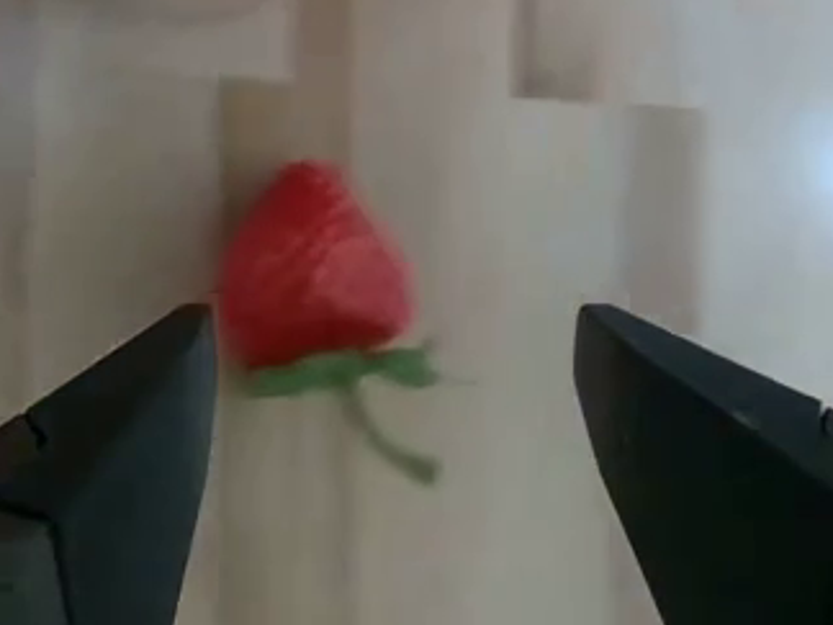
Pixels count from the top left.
Prompt: need to line the fingers up with the strawberry at (317,307), which way, left or right?
Response: Left.

Prompt: Tell me the along-axis distance from the gripper's tips to the strawberry at (317,307).
Response: About 0.014 m.

